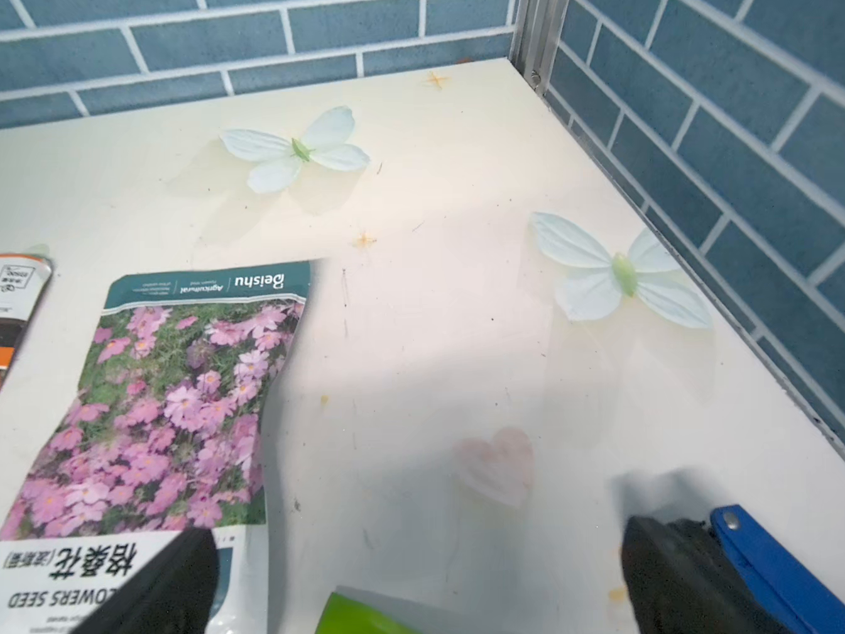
Nearer to the end effector: the purple-pink bag at pixel (164, 415) or the green bag at pixel (373, 631)? Reply in plain English.
It's the green bag that's closer.
